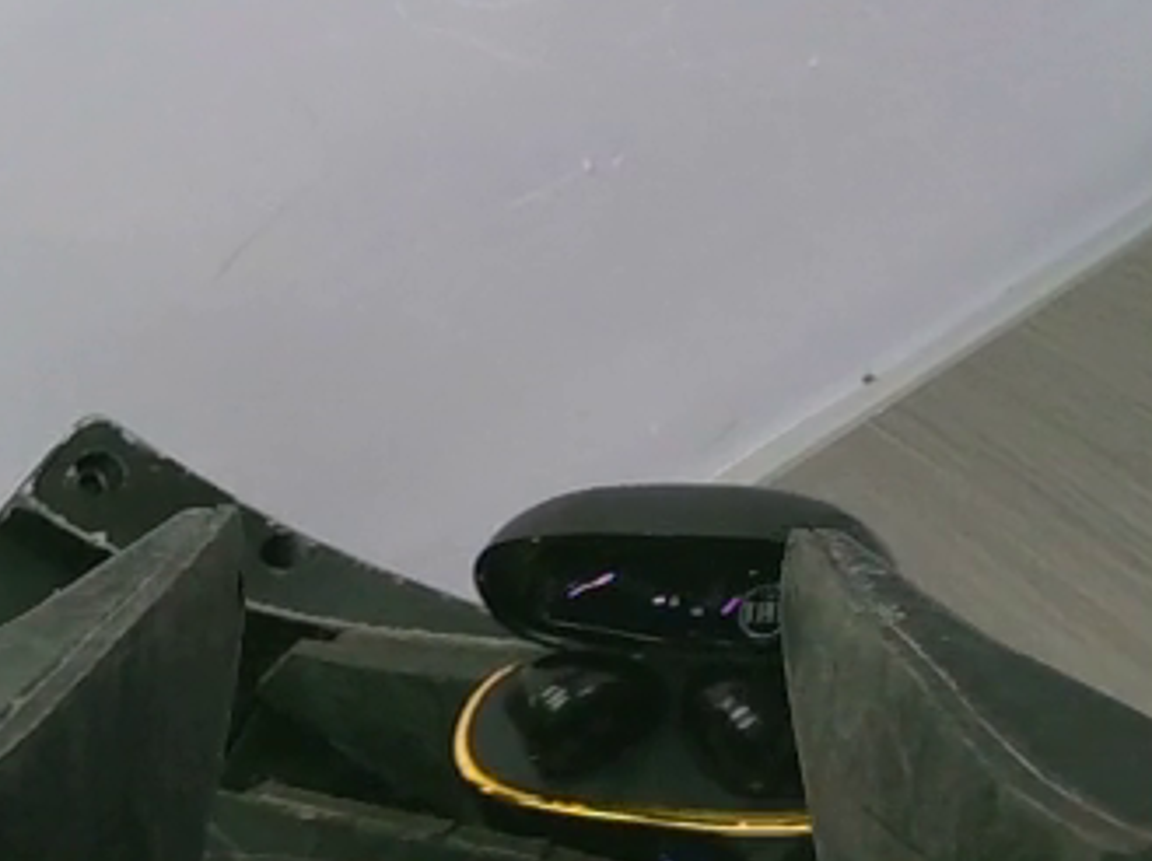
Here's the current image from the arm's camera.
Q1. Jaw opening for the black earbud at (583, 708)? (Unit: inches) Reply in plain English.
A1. It's about 0.7 inches across.

